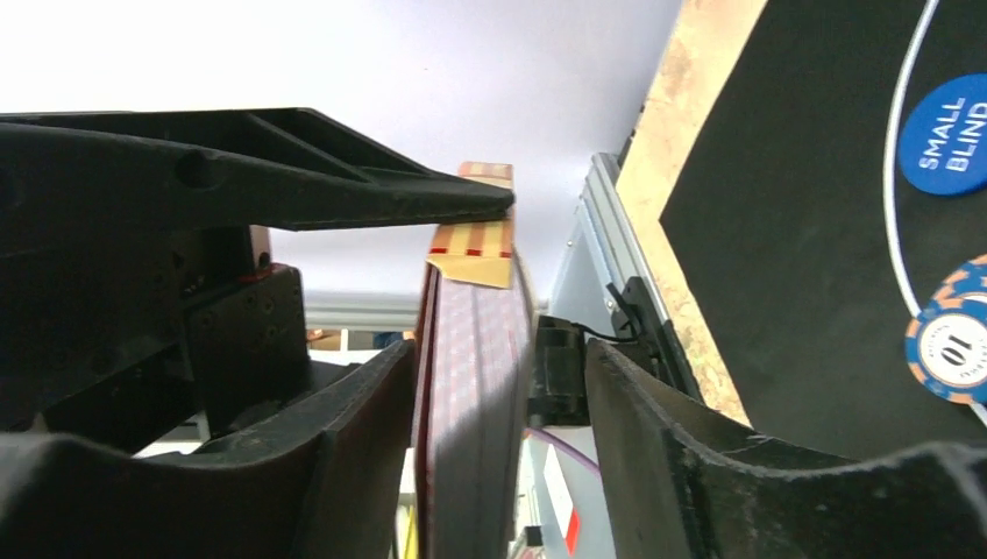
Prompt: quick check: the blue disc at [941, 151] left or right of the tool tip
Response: Right

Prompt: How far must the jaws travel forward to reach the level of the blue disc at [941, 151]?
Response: Around 10.6 centimetres

